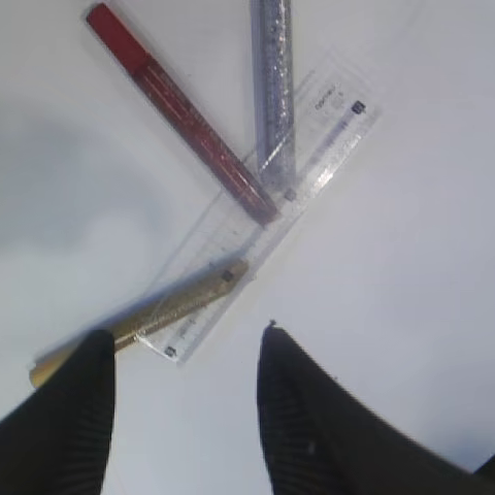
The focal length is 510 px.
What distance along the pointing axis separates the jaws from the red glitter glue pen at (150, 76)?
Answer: Approx. 5.5 inches.
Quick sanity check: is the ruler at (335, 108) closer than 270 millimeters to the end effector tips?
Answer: Yes
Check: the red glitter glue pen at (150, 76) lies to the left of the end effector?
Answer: Yes
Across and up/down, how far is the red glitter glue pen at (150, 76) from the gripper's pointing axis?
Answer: Left: 0.6 inches and up: 2.2 inches.
